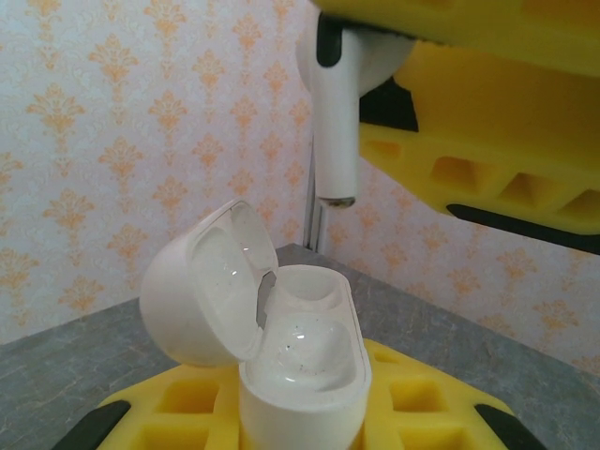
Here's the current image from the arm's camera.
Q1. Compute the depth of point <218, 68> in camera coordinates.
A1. 0.57 m

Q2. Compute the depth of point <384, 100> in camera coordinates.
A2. 0.06 m

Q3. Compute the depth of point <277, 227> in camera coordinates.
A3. 0.79 m

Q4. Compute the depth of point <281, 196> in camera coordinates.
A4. 0.77 m

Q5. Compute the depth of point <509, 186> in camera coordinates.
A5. 0.07 m

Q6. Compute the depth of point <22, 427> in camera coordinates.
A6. 0.36 m

